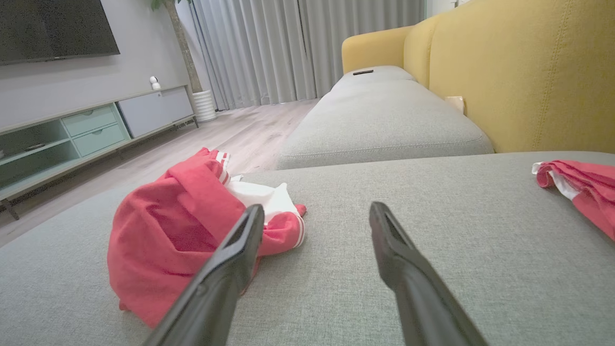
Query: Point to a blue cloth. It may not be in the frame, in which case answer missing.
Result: missing
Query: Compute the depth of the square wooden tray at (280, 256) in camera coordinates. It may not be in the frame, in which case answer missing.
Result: missing
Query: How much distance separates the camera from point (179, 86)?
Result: Somewhere near 2.95 metres.
